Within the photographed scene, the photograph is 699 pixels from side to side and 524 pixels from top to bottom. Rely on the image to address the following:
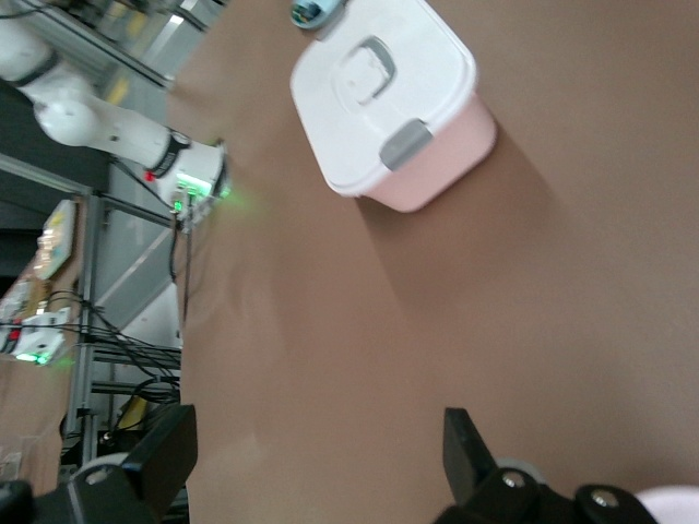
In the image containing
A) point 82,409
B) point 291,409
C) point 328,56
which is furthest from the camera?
point 82,409

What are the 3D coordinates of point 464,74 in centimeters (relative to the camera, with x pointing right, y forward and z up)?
(12.9, 48.4, 21.8)

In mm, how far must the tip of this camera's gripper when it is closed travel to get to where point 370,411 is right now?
474

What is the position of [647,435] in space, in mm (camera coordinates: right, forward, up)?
(286, 406, -166)

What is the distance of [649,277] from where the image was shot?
17.33 inches

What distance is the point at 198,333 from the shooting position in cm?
95.4

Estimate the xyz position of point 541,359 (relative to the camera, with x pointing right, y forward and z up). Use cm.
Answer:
(21.8, 48.5, -11.1)

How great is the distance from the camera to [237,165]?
105.3cm

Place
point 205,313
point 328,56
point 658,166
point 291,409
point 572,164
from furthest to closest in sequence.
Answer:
point 205,313, point 291,409, point 328,56, point 572,164, point 658,166

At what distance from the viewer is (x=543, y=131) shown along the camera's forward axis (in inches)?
22.11

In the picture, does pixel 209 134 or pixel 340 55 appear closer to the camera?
pixel 340 55

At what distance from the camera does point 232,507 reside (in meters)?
0.73

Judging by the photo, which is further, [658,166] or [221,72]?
[221,72]

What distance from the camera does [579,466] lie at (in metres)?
0.43

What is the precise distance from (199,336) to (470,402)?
0.65 m

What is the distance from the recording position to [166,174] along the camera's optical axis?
40.38 inches

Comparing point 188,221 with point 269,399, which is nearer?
point 269,399

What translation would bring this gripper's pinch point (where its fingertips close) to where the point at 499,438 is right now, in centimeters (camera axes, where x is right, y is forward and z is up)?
(18.3, 32.6, -14.4)

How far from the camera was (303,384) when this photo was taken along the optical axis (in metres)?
0.71

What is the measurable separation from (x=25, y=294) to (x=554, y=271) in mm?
1996

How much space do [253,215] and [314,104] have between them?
0.36 meters

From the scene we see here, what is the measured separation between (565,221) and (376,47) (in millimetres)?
347

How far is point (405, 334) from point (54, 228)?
5.958 feet

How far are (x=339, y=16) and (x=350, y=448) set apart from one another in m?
0.67

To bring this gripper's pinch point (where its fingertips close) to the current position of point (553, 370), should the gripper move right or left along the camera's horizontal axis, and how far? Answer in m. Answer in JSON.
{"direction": "right", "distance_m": 0.237}

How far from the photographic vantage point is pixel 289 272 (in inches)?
31.88

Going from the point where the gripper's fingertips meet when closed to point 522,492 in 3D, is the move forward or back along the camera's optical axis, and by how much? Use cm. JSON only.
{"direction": "back", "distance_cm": 6.4}
